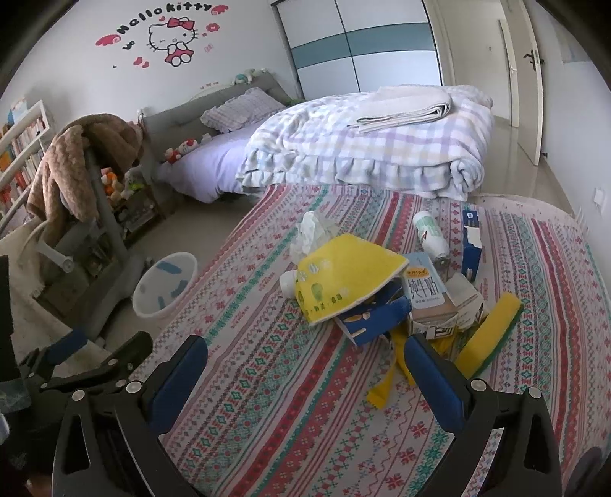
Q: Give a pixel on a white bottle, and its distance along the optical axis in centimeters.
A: (x=432, y=233), 29.9 cm
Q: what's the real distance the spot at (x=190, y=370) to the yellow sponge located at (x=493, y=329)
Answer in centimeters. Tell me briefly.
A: About 23.0 cm apart.
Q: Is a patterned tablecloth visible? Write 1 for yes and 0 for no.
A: 1
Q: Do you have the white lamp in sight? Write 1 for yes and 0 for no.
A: 0
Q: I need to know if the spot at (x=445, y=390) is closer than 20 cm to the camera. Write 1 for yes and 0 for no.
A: 1
